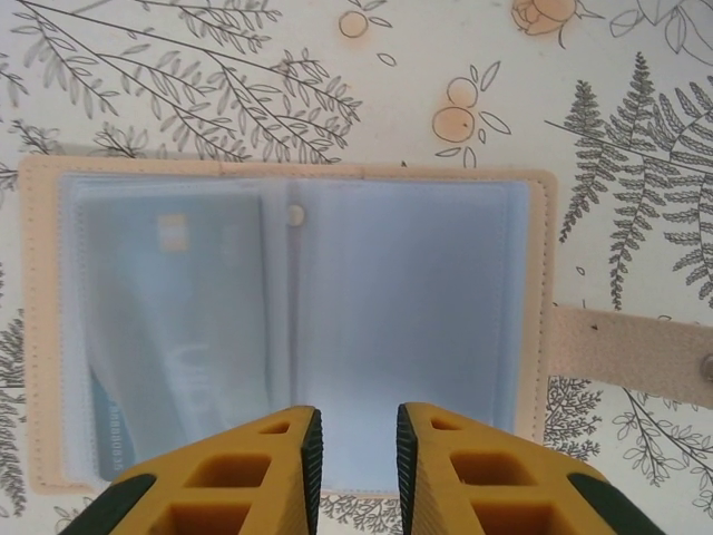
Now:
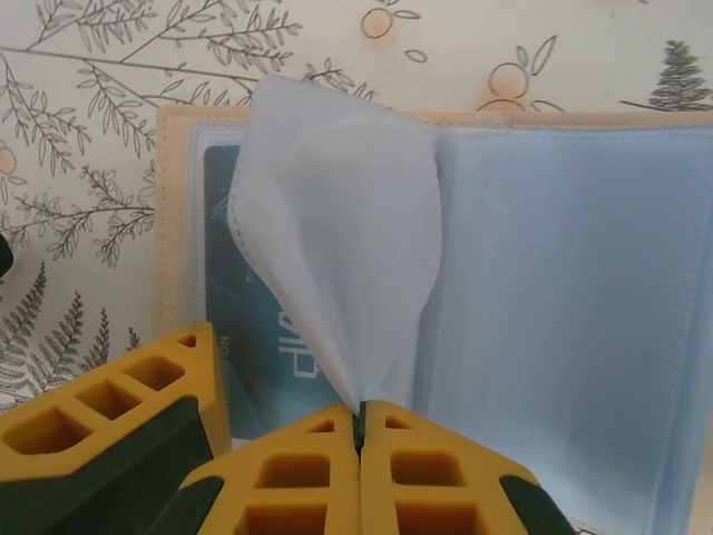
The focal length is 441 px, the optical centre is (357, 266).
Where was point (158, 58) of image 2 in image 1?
[121, 18]
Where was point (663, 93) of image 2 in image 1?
[573, 118]
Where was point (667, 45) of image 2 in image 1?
[577, 83]
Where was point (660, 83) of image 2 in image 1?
[571, 110]
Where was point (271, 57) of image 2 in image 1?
[248, 38]
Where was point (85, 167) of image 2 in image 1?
[17, 121]
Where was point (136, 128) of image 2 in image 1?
[88, 87]
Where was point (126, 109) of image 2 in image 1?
[76, 65]
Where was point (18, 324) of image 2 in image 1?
out of view
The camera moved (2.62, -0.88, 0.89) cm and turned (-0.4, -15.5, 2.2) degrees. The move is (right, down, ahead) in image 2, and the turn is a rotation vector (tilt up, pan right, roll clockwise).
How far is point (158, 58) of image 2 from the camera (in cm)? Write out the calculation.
Same point in image 1: (121, 18)
Lens distortion: small
With the camera's turn undone = (121, 18) rotated by (0.4, 15.5, -2.2) degrees = (249, 45)
Shift in x = 249 - 158 = 91 px
Pixels from centre = 249 - 357 = -108 px
Depth = (focal length · move right - pixels from centre · move ahead) / shift = (441 · 2.62 - (-108) · 0.89) / 91 = (1155.42 - (-96.12)) / 91 = 1251.54 / 91 = 13.8 cm
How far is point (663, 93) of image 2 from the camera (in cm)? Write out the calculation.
Same point in image 1: (573, 118)
Lens distortion: small
With the camera's turn undone = (573, 118) rotated by (0.4, 15.5, -2.2) degrees = (742, 72)
Shift in x = 742 - 663 = 79 px
Pixels from centre = 742 - 357 = 385 px
Depth = (focal length · move right - pixels from centre · move ahead) / shift = (441 · 2.62 - 385 · 0.89) / 79 = (1155.42 - 342.65) / 79 = 812.77 / 79 = 10.3 cm
